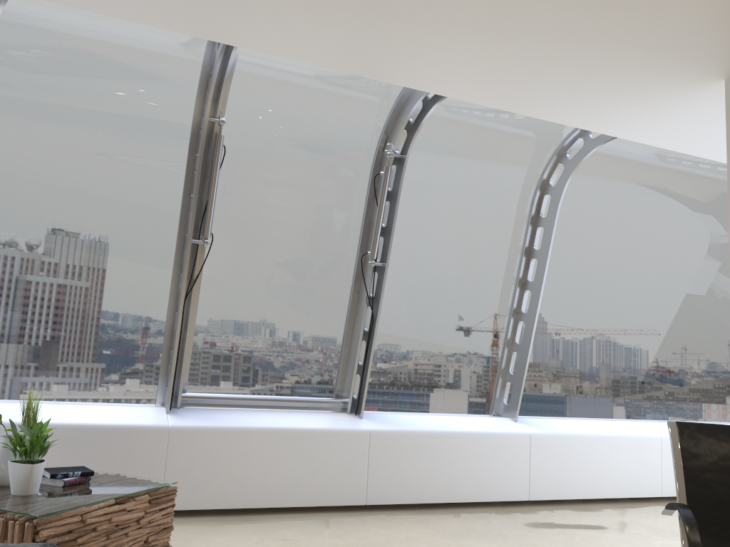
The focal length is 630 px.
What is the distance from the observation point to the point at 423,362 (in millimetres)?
5708

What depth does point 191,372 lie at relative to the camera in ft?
16.4

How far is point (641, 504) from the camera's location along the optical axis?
5.92m

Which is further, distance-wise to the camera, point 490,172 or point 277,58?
point 490,172

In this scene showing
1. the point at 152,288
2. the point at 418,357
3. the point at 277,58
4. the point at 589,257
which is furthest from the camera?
the point at 589,257

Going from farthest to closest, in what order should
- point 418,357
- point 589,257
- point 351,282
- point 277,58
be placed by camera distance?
point 589,257, point 418,357, point 351,282, point 277,58

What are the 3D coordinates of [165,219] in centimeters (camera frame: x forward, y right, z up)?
(473, -150, 41)

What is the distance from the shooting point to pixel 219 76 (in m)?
4.46

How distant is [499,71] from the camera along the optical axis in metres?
3.75

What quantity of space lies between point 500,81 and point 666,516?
4.03 meters

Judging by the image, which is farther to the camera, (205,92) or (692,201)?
(692,201)

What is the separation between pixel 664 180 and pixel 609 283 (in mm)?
1112

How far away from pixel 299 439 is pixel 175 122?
253 cm

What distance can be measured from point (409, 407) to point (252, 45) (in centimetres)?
346

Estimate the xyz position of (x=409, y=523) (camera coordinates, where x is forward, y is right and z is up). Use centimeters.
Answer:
(468, 33, -185)

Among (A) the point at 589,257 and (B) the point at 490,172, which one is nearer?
(B) the point at 490,172

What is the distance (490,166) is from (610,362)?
8.24ft

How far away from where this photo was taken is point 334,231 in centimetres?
521

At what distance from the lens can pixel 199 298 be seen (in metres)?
4.92

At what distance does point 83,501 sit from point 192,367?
81.0 inches

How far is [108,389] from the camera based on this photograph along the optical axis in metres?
4.80

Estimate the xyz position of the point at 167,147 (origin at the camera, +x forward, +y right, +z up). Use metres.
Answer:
(4.65, -1.45, 0.93)

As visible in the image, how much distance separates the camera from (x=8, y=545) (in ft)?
6.56
